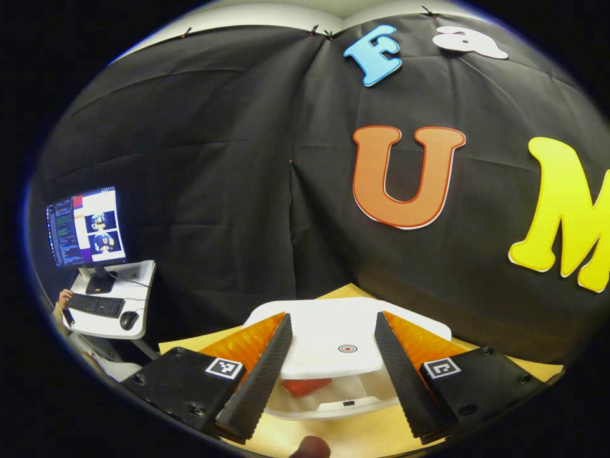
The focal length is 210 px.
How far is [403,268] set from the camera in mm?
466

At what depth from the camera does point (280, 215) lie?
76.8 cm

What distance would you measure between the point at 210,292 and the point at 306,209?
0.623 metres

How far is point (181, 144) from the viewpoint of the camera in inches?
23.25

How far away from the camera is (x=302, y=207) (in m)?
0.746

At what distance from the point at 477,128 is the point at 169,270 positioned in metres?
1.192

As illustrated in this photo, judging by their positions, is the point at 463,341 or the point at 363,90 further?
the point at 363,90

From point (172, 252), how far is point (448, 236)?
3.206 feet

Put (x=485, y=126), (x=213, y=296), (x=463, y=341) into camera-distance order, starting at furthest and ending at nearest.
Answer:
(x=213, y=296)
(x=463, y=341)
(x=485, y=126)

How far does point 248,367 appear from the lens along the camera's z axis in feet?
0.241

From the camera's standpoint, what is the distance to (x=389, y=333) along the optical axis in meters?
0.106

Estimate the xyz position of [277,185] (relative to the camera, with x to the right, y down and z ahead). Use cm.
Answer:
(-10.5, -18.0, 72.8)

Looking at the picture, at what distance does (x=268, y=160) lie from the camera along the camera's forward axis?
68.9cm

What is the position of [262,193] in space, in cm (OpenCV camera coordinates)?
(-16.1, -14.6, 72.8)

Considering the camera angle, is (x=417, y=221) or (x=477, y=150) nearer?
(x=477, y=150)

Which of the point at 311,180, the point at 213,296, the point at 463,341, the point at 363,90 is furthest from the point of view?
the point at 213,296

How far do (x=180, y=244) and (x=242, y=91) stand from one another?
71.5cm

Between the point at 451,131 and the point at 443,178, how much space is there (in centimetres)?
12.6

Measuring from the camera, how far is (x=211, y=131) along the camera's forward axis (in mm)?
605

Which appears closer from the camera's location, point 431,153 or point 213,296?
point 431,153

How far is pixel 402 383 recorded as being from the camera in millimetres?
60

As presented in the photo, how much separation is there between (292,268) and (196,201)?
500mm

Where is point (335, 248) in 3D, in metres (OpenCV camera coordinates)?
(0.102, 0.075, 0.686)
